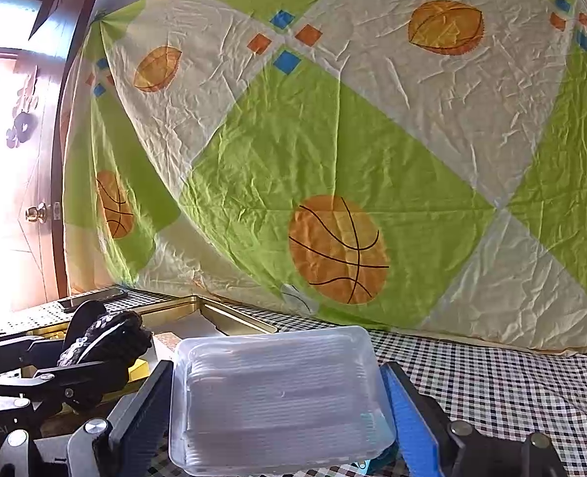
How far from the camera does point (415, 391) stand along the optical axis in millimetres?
84

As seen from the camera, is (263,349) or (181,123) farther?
(181,123)

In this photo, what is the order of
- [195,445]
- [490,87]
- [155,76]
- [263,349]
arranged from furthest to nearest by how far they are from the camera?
1. [155,76]
2. [490,87]
3. [263,349]
4. [195,445]

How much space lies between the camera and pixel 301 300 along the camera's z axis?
0.490 m

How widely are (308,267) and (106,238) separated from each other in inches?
19.65

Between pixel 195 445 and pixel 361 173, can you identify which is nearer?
pixel 195 445

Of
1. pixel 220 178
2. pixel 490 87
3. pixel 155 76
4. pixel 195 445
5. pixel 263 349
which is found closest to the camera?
pixel 195 445

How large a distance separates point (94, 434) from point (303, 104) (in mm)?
472

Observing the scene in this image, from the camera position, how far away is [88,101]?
2.077ft

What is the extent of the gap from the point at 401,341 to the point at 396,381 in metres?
0.362

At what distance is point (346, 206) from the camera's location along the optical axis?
1.420ft

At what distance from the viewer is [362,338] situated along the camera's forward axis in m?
0.112

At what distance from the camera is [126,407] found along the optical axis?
7.0cm

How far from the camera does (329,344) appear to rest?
11.1 cm

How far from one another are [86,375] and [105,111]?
73.0cm

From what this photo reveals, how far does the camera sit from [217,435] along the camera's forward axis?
8.5cm

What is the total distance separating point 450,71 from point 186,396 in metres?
0.493

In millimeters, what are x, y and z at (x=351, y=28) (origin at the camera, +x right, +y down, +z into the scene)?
(97, -348, 405)

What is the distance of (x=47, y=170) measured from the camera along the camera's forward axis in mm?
673

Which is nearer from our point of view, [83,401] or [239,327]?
[83,401]

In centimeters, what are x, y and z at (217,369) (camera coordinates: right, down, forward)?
(-2.8, 4.9, 10.4)

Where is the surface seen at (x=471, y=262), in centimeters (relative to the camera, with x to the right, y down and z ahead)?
(24.9, 2.5, 37.2)

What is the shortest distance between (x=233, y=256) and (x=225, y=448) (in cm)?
45.4
